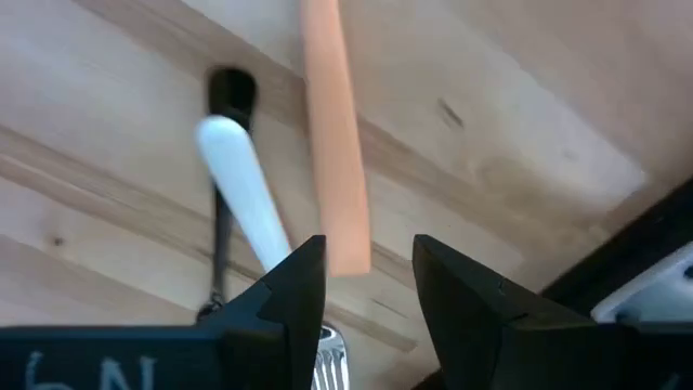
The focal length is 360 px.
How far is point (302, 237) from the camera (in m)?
0.155
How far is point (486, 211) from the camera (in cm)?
14.7
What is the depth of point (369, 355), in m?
0.194
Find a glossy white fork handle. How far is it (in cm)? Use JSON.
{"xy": [227, 150], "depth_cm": 12.7}
